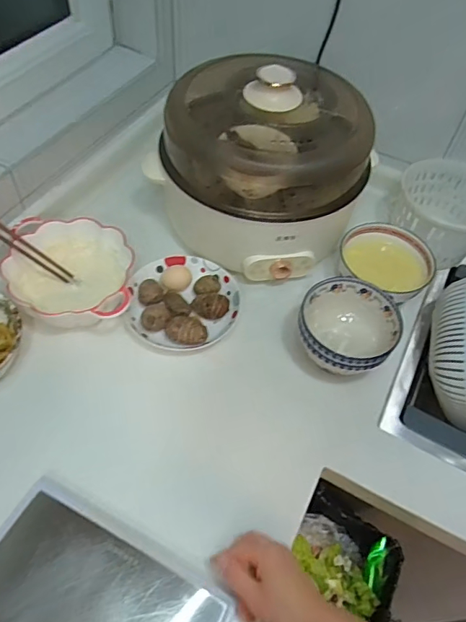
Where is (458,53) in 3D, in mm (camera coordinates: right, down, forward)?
(362, -413, 753)

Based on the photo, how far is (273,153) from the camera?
67.3cm

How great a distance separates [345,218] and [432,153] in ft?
0.708

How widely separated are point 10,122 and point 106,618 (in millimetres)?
741

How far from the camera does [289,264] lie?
0.766 m

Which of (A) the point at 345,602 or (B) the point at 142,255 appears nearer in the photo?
(A) the point at 345,602

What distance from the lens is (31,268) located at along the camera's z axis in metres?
0.726

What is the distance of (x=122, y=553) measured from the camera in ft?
1.743

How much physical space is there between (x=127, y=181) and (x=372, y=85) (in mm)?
493

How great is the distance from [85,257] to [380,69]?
613mm

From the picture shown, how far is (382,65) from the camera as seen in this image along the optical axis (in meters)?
0.829

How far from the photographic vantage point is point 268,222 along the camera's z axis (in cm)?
74.2

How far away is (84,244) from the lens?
773 mm

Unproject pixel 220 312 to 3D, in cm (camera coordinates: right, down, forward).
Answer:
(-1.9, 0.3, 72.3)

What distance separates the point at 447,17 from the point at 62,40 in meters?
0.659

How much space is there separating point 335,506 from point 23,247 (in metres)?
0.612

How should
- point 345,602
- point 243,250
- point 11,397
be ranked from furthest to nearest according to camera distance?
point 243,250 → point 11,397 → point 345,602

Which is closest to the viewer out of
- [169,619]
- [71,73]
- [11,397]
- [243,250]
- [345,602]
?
[169,619]

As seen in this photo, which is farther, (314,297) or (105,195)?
(105,195)

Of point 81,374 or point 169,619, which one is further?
point 81,374

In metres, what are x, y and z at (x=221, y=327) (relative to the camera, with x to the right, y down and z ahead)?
(-0.018, 0.026, 0.728)

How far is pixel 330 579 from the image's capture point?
2.074 ft

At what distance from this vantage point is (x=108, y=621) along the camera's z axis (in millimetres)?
497
